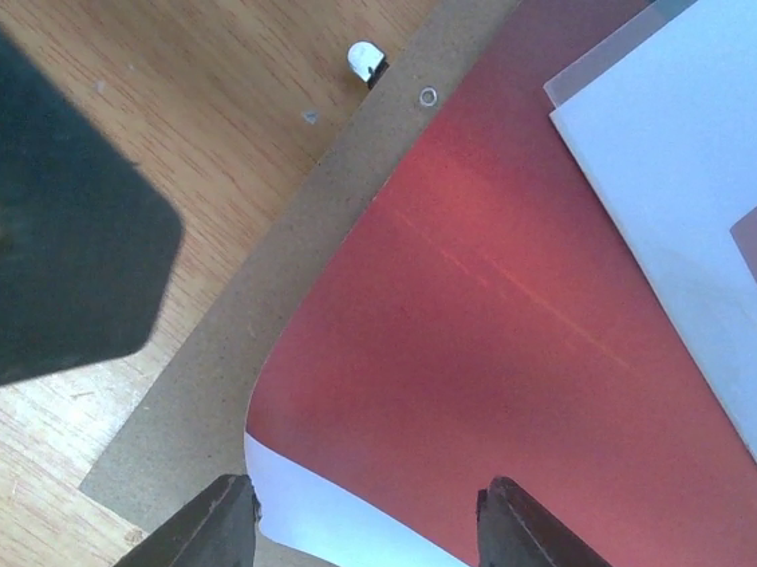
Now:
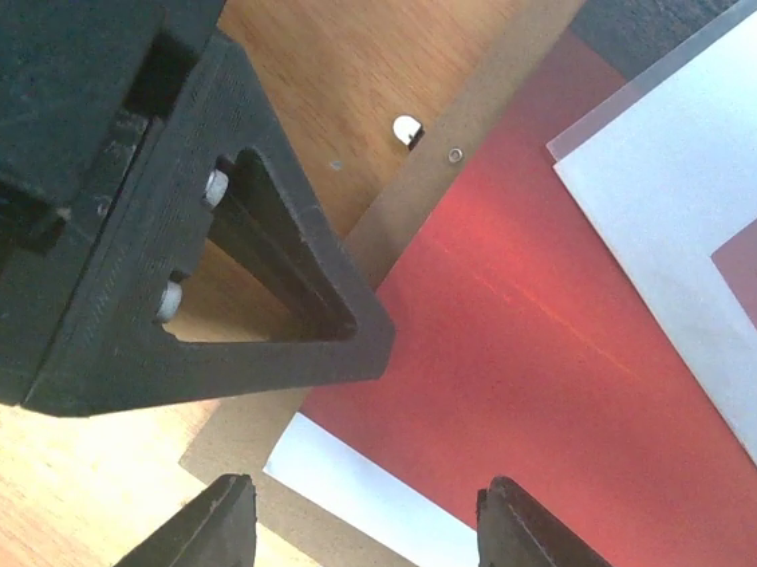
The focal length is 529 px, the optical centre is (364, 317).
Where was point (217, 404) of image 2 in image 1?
[125, 416]
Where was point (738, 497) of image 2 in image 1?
[737, 503]
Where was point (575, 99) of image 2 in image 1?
[579, 27]
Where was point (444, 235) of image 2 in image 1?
[411, 200]
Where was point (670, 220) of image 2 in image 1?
[685, 184]
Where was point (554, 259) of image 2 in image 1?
[545, 231]
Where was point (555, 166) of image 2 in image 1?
[552, 114]
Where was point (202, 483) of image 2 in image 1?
[113, 510]
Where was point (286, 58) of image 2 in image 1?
out of view
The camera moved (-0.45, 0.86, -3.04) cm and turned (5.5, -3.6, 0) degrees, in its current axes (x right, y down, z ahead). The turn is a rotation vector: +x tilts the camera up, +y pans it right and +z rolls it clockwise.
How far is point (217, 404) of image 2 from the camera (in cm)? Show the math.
In image 1: (125, 416)
Lens distortion: small
Corrected for the turn = (125, 416) rotated by (-5.5, 3.6, 0) degrees = (159, 466)
Shift in y = 466 − 404 = 62 px
Pixels from centre = 466 − 317 = 149 px
Depth = (focal length × move down − pixels from centre × move ahead) ÷ shift = (529 × 0.86 − 149 × (-3.04)) ÷ 62 = (454.94 − (-452.96)) ÷ 62 = 907.9 ÷ 62 = 14.6 cm
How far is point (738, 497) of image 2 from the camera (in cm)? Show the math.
In image 1: (737, 503)
Lens distortion: small
Corrected for the turn = (737, 503) rotated by (-5.5, 3.6, 0) degrees = (806, 573)
Shift in y = 573 − 497 = 76 px
Pixels from centre = 573 − 317 = 256 px
Depth = (focal length × move down − pixels from centre × move ahead) ÷ shift = (529 × 0.86 − 256 × (-3.04)) ÷ 76 = (454.94 − (-778.24)) ÷ 76 = 1233.18 ÷ 76 = 16.2 cm
